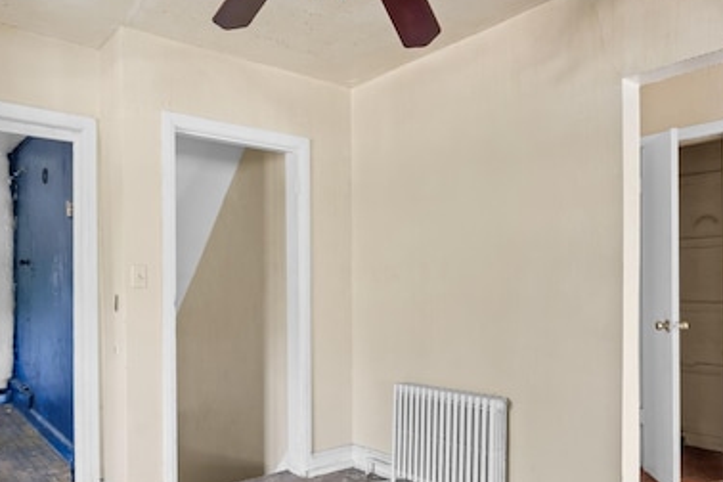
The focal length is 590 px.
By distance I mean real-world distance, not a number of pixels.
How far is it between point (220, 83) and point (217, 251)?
1.49 meters

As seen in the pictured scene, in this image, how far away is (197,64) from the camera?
3.27 meters

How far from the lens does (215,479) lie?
4.44 m

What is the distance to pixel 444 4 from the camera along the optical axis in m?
2.82

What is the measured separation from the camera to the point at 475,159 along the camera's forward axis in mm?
3124

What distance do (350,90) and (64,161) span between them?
1.94 meters

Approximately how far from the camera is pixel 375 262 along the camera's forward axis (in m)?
3.69

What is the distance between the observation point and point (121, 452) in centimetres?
287

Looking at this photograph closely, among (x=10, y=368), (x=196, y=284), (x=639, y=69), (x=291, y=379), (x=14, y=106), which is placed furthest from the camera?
(x=10, y=368)

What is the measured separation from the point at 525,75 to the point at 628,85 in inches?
20.2

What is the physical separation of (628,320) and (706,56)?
1.04 metres

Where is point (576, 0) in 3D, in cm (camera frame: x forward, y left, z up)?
(271, -94, 104)

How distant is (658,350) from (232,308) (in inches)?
113

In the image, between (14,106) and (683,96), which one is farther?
(683,96)

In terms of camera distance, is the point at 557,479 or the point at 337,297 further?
the point at 337,297

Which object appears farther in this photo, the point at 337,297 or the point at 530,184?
the point at 337,297

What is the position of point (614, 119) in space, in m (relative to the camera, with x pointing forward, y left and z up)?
(2.56, -1.06, 0.50)

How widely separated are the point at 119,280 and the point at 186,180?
1.52 metres

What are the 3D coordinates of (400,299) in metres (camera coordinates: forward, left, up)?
(3.51, -0.23, -0.35)

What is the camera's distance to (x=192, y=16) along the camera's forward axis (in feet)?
9.54

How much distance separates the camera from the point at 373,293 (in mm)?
3699

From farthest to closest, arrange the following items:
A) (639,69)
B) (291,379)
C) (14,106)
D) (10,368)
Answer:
(10,368)
(291,379)
(14,106)
(639,69)

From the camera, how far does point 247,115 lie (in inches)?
136
